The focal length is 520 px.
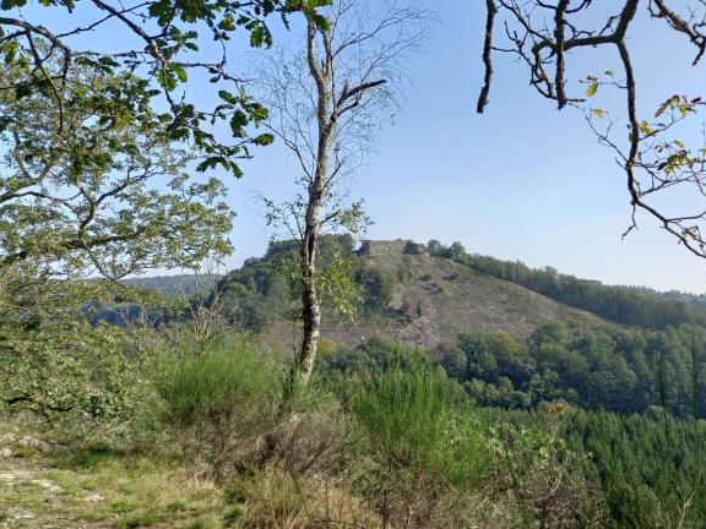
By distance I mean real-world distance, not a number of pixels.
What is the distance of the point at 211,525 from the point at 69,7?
3.38 metres

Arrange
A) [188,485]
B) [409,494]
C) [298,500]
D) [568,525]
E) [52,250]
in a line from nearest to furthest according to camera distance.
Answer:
[568,525], [409,494], [298,500], [188,485], [52,250]

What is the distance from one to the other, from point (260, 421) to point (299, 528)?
198cm

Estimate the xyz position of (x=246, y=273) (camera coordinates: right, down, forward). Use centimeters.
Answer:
(-871, 78, 4387)

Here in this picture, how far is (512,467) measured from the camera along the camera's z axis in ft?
8.33

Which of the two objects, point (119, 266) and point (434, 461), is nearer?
point (434, 461)

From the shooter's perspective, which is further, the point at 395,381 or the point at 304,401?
the point at 304,401

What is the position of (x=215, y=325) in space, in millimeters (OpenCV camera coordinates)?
(-2332, 1039, 9051)

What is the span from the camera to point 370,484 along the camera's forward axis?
362 centimetres

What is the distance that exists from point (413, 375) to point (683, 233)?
1865 mm

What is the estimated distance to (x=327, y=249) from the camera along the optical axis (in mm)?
7032

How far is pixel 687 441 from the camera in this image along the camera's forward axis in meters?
1.65

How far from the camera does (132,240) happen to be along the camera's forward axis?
948cm

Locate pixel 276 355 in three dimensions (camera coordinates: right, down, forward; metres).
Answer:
(-0.83, 1.01, 5.80)

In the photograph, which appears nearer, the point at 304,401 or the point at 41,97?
the point at 304,401

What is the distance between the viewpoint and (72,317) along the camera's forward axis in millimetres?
8475

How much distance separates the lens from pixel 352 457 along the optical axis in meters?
4.22

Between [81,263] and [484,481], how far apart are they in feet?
25.3

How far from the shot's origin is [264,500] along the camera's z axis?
13.0ft

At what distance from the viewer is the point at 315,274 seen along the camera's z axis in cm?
632

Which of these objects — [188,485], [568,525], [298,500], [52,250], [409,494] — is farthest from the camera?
[52,250]

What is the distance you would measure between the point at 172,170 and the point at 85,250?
209 centimetres

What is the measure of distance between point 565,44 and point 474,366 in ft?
263
